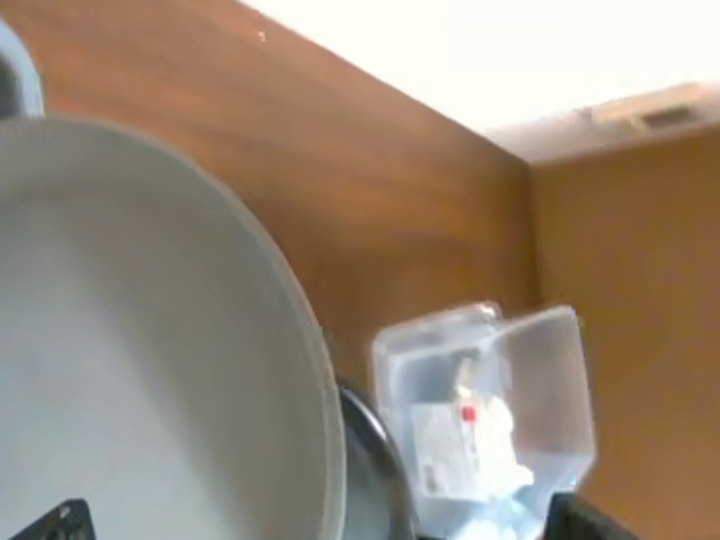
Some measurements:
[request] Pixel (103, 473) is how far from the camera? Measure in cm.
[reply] 19.5
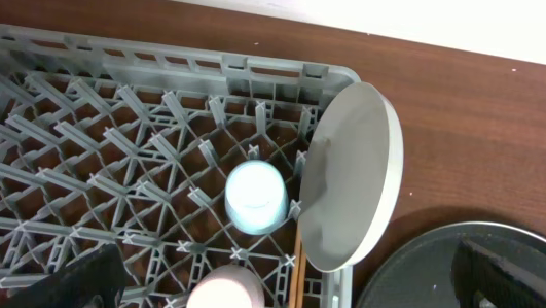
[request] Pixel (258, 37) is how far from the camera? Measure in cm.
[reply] 51.7
